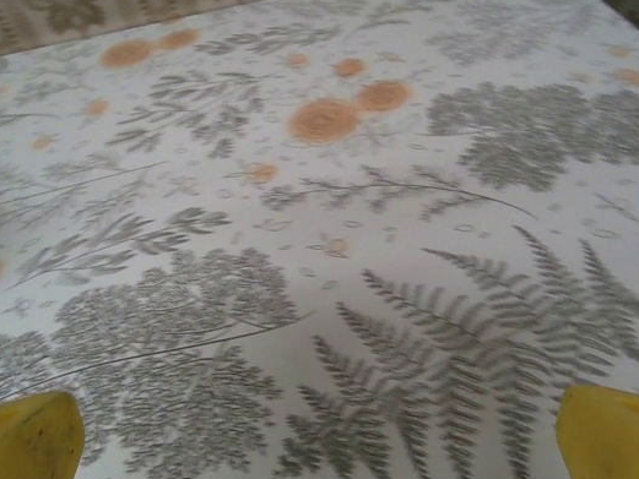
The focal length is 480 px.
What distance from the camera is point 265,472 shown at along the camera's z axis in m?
0.17

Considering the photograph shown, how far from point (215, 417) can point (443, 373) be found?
0.09 metres

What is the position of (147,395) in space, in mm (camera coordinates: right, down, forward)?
(-68, 61, 188)

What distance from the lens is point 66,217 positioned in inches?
10.03

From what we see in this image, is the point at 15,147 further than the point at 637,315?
Yes

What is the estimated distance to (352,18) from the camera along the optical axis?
0.35 m

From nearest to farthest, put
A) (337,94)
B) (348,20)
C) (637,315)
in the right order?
(637,315) → (337,94) → (348,20)

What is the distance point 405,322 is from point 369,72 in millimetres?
180

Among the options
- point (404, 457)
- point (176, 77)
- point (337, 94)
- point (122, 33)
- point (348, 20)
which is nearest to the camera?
point (404, 457)

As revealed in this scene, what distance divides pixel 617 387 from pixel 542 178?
0.346 feet

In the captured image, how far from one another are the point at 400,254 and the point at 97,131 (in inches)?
8.29

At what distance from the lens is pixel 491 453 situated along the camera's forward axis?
0.16m

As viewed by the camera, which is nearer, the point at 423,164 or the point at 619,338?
the point at 619,338

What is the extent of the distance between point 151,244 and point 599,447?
0.20 metres

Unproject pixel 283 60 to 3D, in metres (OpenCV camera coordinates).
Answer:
(-0.025, -0.124, 0.327)

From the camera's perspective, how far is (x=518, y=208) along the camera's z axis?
0.23 meters

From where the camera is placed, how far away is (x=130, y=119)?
0.30m

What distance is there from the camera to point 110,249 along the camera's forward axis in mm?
238

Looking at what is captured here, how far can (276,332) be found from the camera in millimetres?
199

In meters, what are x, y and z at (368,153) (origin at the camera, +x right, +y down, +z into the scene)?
(0.027, -0.047, 0.260)

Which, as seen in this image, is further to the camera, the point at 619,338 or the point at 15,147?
the point at 15,147

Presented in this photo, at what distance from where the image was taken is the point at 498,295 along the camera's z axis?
0.20 meters

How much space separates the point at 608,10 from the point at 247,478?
36.3 cm
